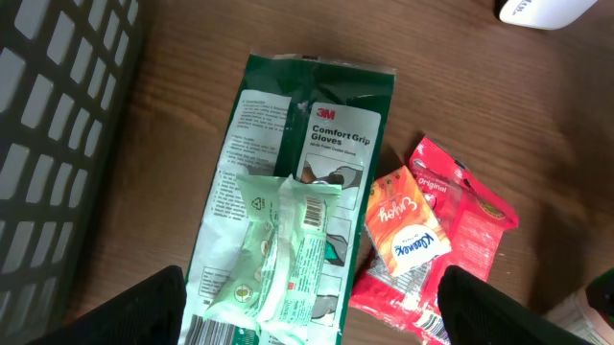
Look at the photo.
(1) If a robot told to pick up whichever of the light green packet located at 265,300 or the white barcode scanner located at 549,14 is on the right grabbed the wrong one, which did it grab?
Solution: The light green packet.
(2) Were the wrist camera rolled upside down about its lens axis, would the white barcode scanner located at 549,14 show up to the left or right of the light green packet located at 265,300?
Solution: Left.
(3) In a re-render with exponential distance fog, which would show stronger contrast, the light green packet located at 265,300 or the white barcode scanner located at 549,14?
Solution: The light green packet.
